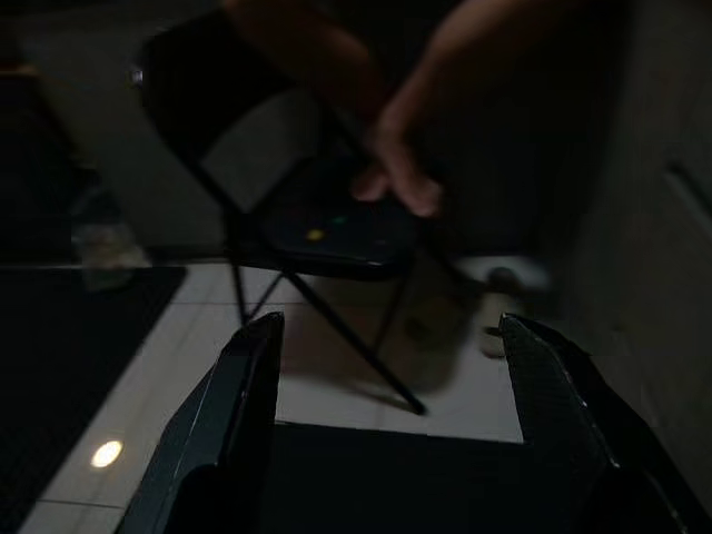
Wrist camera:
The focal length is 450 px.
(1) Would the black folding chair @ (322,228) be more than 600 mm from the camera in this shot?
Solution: Yep.
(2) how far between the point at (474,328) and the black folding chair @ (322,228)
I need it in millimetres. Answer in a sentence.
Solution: Taking depth into account, the point at (474,328) and the black folding chair @ (322,228) are 453 mm apart.
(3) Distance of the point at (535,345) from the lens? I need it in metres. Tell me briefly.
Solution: The depth of the point at (535,345) is 0.091 m.
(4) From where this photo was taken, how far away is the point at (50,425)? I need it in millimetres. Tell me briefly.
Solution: The point at (50,425) sits 995 mm from the camera.
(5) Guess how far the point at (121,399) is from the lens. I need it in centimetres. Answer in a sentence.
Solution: The point at (121,399) lies at roughly 102.8 cm from the camera.
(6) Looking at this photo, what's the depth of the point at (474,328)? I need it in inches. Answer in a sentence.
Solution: From where the picture was taken, the point at (474,328) is about 40.8 in away.
